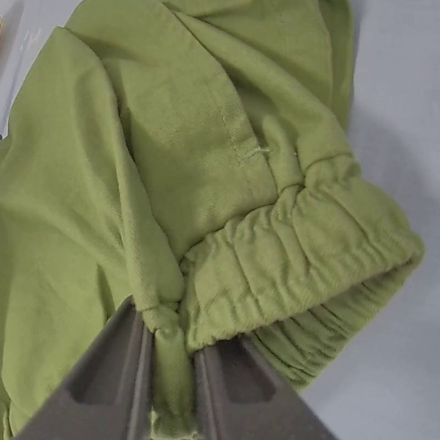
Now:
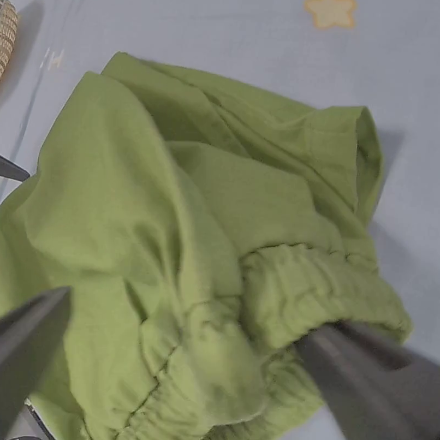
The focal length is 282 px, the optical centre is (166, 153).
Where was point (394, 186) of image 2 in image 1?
[374, 22]
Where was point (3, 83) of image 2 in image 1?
out of view
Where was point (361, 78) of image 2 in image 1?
out of view
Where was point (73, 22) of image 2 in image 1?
[48, 2]
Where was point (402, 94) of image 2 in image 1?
out of view
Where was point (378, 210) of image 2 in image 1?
[363, 50]
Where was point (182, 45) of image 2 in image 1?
out of view
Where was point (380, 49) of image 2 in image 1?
out of view
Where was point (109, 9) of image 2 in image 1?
out of view
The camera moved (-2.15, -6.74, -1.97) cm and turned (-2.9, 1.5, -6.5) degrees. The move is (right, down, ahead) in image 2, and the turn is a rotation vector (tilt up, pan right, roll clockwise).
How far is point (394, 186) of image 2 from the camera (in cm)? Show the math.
Same point in image 1: (374, 22)
Lens distortion: too large to triangulate
Depth by eye ≈ 11.7 cm
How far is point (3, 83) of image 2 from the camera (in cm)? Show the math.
Same point in image 1: out of view, so can't triangulate
Depth by eye ≈ 46.7 cm
